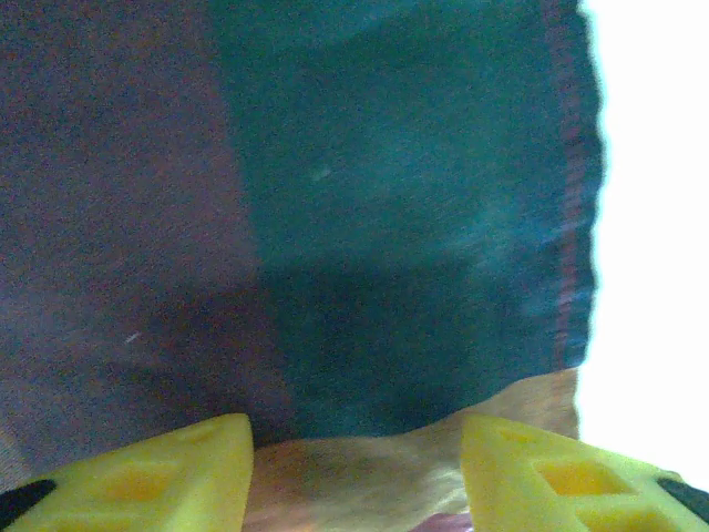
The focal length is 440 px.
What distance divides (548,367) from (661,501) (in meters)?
0.061

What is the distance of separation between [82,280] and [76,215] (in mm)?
12

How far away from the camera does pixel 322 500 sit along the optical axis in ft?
0.354

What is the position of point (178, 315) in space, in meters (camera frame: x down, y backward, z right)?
(0.009, -0.084, -0.034)

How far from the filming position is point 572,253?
0.345 feet

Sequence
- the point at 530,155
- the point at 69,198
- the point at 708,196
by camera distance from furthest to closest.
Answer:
the point at 708,196, the point at 530,155, the point at 69,198

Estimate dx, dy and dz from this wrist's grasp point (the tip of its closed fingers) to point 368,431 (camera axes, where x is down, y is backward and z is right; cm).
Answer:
(0.4, -1.2, 0.3)

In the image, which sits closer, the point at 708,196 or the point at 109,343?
the point at 109,343

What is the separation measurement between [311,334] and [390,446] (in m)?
0.038

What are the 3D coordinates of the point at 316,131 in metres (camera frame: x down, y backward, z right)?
(-0.025, -0.077, -0.007)

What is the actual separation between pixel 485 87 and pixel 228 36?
47 millimetres

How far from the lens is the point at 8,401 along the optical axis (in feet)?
0.268

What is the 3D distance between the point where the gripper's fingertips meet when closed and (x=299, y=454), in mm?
19

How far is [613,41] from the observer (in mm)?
90

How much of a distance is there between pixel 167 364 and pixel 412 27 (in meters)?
0.078

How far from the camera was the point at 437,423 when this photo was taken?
109 mm

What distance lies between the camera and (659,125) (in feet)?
0.340

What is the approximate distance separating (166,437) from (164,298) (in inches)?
0.99

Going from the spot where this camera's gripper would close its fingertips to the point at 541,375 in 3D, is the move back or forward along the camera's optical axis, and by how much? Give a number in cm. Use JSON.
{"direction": "forward", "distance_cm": 2.4}

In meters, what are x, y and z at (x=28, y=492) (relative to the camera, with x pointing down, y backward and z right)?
(0.031, -0.061, -0.046)

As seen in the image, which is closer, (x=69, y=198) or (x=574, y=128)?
(x=69, y=198)

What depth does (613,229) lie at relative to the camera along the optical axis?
11.2 centimetres

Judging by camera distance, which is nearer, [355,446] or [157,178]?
[157,178]

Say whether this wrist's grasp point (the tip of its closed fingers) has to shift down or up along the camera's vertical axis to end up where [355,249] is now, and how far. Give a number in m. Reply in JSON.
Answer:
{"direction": "up", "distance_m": 0.040}

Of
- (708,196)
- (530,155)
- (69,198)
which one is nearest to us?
(69,198)

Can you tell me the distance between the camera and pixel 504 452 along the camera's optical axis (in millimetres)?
72

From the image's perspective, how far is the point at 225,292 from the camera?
0.279 ft
